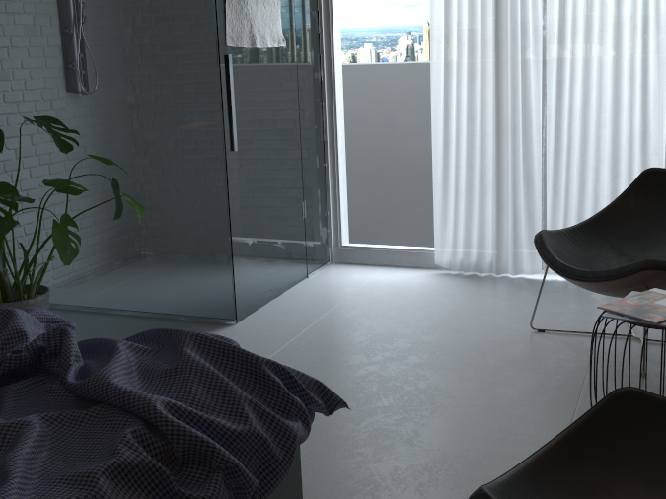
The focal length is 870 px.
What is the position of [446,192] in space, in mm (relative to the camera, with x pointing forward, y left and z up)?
(4801, -628, 315)

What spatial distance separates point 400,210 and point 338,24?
113 cm

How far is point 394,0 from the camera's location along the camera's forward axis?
4.81m

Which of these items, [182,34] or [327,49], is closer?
[182,34]

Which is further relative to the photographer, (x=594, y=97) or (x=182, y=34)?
(x=594, y=97)

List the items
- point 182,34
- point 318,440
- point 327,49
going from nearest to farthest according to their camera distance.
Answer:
point 318,440 < point 182,34 < point 327,49

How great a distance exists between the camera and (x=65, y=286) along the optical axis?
4.55 meters

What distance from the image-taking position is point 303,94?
15.7 ft

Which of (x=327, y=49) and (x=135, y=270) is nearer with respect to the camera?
(x=135, y=270)

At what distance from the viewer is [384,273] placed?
4.98 meters

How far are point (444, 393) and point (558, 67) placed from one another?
1.98 m

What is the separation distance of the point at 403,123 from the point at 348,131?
339 millimetres

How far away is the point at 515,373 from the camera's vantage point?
3.44 m

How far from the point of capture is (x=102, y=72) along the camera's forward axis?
4.16 metres

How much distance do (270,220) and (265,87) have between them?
68 centimetres

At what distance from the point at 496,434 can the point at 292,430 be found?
47.2 inches

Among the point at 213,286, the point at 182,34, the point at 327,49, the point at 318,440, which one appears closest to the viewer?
the point at 318,440

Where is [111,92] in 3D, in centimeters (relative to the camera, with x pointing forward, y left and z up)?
(417, 106, 75)

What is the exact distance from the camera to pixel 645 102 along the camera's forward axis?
4287mm

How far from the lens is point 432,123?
4.76 metres

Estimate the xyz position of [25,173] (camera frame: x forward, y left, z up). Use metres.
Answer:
(4.48, 1.57, 0.39)

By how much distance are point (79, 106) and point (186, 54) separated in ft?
2.19

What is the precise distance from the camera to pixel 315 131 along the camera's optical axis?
4.95 metres
